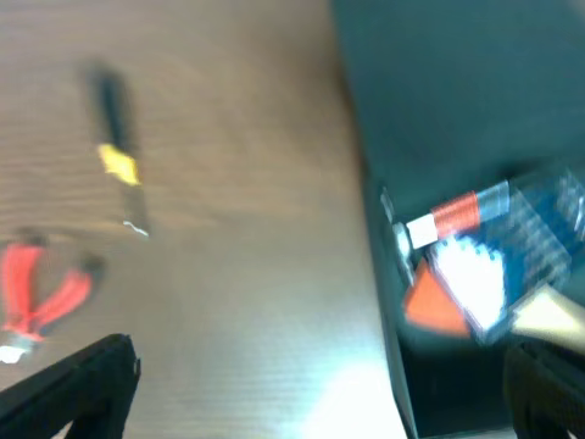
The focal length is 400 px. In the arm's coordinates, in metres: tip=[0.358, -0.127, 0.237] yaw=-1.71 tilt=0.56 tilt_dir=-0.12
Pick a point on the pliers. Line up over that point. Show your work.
Pliers: at (24, 321)
Going straight down, the gripper lands at: (325, 290)
Gap right in the picture ≈ -0.259 m
Gap up in the picture ≈ -0.029 m
Picture right, in the arm's axes = (cos(yaw), sin(yaw)) = (cos(-1.71), sin(-1.71)) = (-0.139, -0.990)
Picture up, in the arm's axes = (-sin(yaw), cos(yaw)) = (0.990, -0.139)
Move = gap right · picture right + gap up · picture up = -0.259 · (-0.139, -0.990) + (-0.029) · (0.990, -0.139) = (0.007, 0.260) m
New position = tip + move = (0.358, -0.127) + (0.007, 0.260) = (0.365, 0.133) m
Distance to move = √(0.007² + 0.260²) = 0.260 m
Lined up before moving (within 0.02 m)? 0.260 ≥ 0.02, so no
